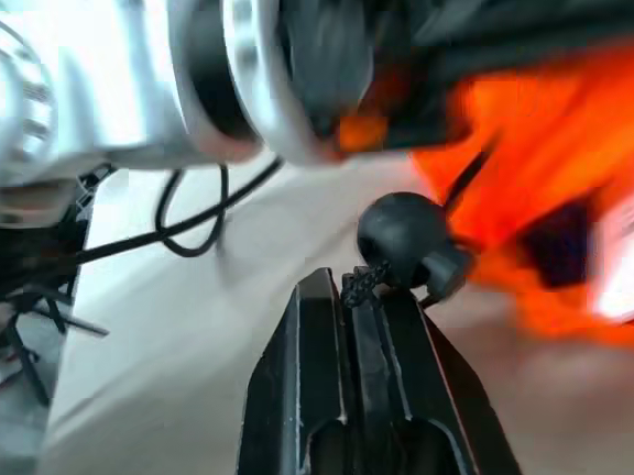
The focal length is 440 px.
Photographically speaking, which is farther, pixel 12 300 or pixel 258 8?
pixel 12 300

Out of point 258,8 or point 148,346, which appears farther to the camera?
point 148,346

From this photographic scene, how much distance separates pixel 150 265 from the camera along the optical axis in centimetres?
27.8

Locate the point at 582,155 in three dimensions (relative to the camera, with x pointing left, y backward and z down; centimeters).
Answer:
(-8.0, -13.3, -2.5)

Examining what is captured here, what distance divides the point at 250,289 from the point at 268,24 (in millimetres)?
152

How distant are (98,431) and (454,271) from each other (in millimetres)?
187

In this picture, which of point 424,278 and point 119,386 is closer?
point 424,278

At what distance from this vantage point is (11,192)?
0.137 meters

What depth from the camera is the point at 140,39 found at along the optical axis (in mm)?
110

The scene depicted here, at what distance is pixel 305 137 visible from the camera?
96 millimetres

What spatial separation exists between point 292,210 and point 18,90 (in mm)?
154

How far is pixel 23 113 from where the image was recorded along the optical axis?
0.117 meters

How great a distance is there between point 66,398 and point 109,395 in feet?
0.114

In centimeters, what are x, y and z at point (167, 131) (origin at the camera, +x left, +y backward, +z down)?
(4.1, -11.8, -2.9)

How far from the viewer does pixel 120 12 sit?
109 mm

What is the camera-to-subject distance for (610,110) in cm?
13.1

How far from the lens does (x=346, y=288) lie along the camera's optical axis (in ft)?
0.267
